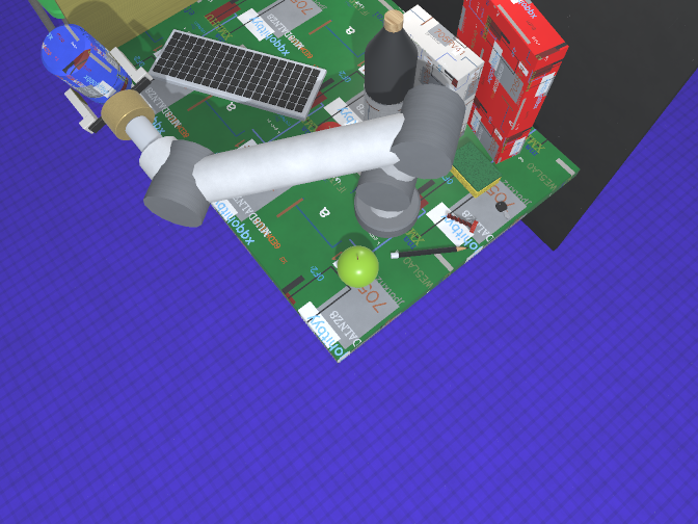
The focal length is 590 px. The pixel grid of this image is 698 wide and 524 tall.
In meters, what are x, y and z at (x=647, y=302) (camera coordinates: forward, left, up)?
(1.794, -0.905, -0.121)

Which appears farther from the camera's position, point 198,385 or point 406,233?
point 198,385

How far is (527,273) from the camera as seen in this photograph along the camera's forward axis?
6.016ft

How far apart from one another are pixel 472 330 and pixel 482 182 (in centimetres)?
75.8

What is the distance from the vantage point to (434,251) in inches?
42.46

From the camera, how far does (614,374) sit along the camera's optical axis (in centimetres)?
171.2

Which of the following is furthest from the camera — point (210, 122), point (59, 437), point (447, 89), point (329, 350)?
point (59, 437)

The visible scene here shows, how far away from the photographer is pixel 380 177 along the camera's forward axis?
0.940m

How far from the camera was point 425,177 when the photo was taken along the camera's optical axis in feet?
2.905

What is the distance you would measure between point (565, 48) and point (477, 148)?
0.906 feet

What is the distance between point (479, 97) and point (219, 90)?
528 mm

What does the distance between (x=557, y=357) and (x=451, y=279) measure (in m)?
0.383

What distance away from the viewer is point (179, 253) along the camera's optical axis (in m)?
1.878

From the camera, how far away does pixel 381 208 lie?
3.329 feet

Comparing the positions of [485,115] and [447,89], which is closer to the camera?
[447,89]

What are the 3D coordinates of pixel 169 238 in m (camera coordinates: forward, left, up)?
(1.898, 0.581, 0.076)

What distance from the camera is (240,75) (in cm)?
123.0

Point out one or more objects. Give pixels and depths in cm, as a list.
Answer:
- keyboard (238,74): 123.1 cm
- sponge (475,169): 111.9 cm
- box (509,70): 96.9 cm
- bottle (388,68): 94.9 cm
